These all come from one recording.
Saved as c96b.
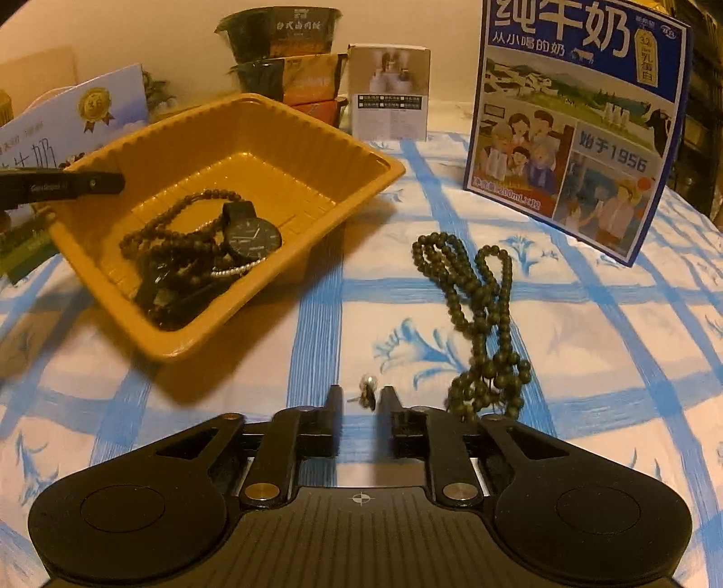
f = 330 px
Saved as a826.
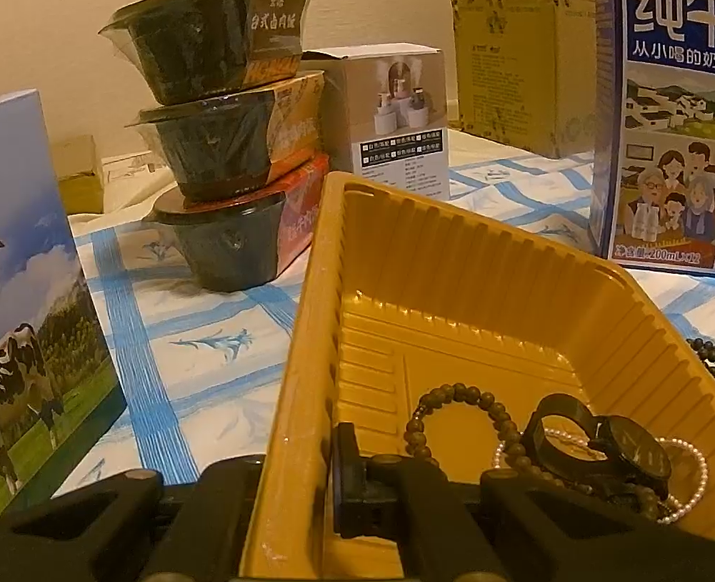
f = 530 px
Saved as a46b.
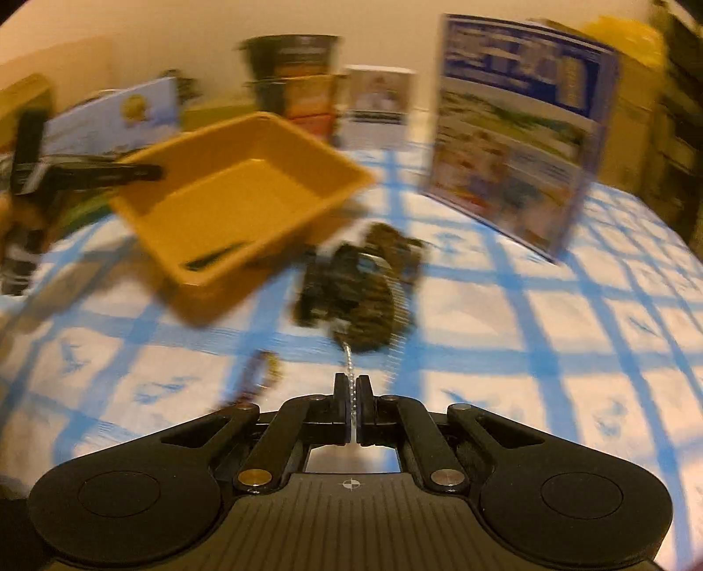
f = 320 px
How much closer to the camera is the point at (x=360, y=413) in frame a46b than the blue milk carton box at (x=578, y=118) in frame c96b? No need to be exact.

0.14 metres.

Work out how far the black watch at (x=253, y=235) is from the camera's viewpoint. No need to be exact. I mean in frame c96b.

0.23 metres.

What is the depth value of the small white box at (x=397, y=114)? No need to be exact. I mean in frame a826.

0.53 metres.

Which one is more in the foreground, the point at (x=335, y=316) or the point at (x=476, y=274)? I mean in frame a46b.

The point at (x=335, y=316).

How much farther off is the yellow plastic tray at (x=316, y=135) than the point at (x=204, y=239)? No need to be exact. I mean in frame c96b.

0.09 metres.

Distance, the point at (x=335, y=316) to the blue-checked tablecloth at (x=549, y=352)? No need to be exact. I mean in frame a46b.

0.18 metres.

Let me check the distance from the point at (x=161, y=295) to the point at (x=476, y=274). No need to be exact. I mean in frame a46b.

0.31 metres.

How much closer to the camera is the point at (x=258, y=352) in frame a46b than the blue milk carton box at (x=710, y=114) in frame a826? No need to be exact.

0.13 metres.

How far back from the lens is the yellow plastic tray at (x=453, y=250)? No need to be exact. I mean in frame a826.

0.32 metres.

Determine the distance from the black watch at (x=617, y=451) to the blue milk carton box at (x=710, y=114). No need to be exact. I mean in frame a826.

0.33 metres.

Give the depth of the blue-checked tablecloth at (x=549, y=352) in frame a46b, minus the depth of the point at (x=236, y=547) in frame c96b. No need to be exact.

0.20 metres.

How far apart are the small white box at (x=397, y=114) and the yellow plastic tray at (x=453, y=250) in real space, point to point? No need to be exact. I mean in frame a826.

0.27 metres.

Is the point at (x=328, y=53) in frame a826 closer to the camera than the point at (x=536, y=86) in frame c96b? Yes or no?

No.

